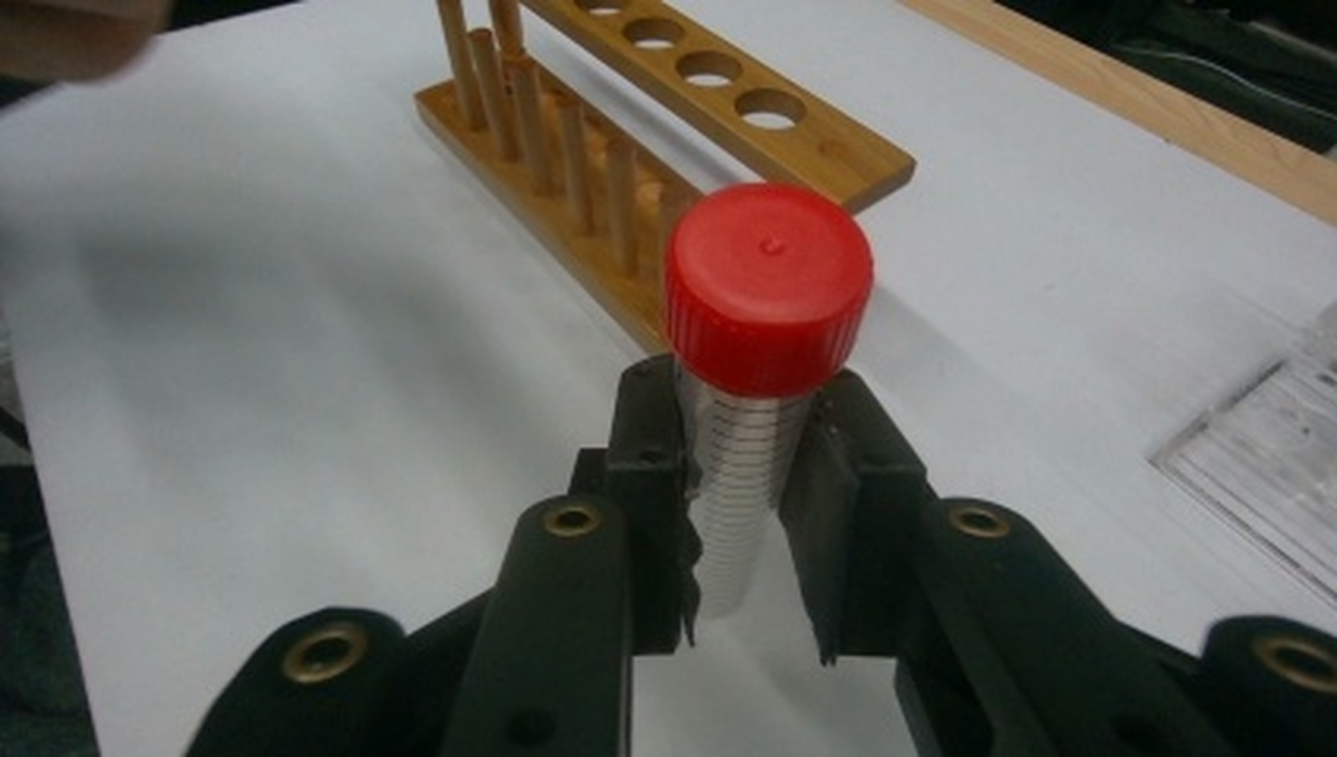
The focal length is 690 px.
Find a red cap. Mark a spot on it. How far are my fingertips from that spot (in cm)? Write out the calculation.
Where the fingertips would meet: at (721, 417), depth ~ 11.2 cm
Red cap: at (767, 266), depth ~ 6.4 cm
Forward = object depth - fingertip depth = 6.4 - 11.2 = -4.8 cm
Right of the fingertips ~ 0.1 cm
Down from the fingertips ~ -1.7 cm
Straight-line distance = sqrt(forward**2 + right**2 + down**2) = sqrt((-4.8)**2 + 0.1**2 + (-1.7)**2) = 5.1 cm
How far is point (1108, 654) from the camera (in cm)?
5.3
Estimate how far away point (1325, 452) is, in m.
0.204
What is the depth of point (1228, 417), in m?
0.218
